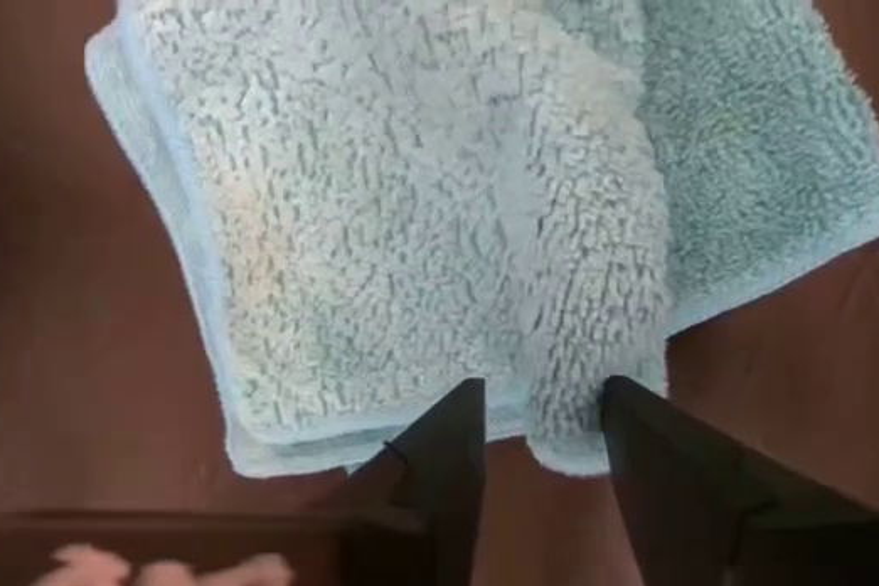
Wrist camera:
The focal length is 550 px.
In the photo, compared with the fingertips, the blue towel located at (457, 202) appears higher.
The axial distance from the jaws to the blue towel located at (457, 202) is 41 mm.
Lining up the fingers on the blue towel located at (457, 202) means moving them 19 mm left and 32 mm up.
